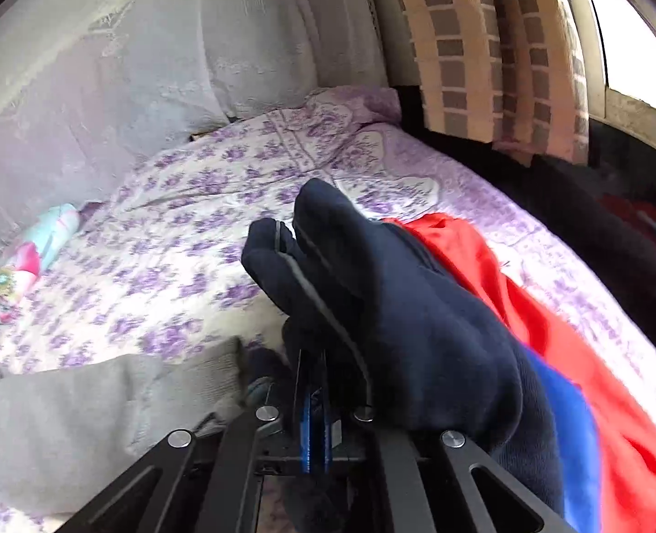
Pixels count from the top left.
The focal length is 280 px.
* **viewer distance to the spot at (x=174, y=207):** 0.53 m
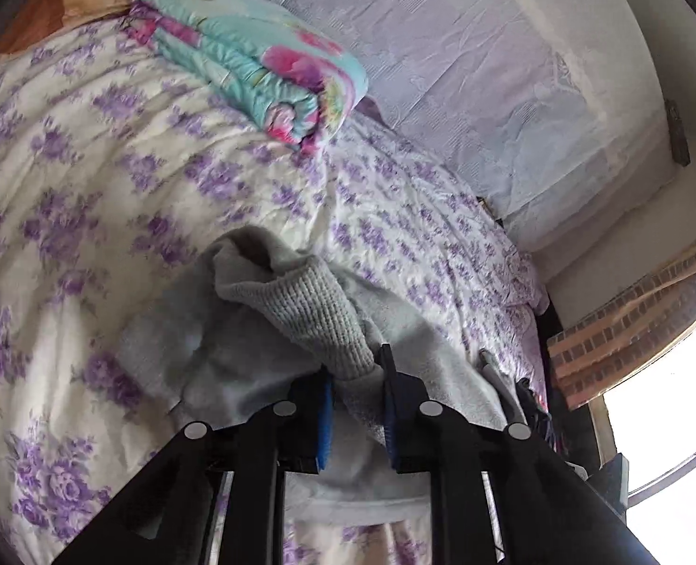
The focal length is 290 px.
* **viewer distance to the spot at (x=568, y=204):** 0.77 m
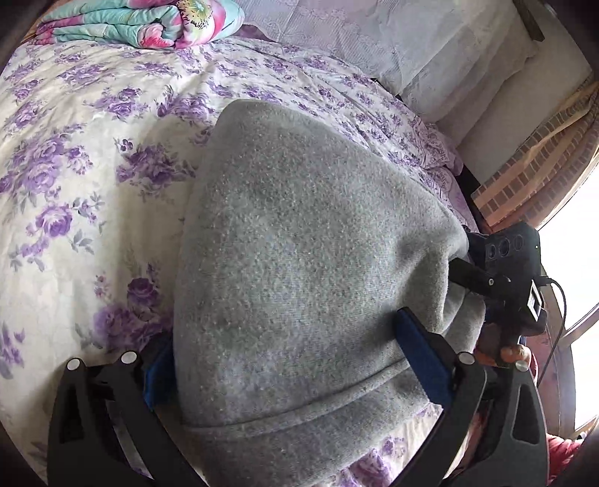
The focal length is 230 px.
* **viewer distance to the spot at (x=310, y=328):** 0.08 m
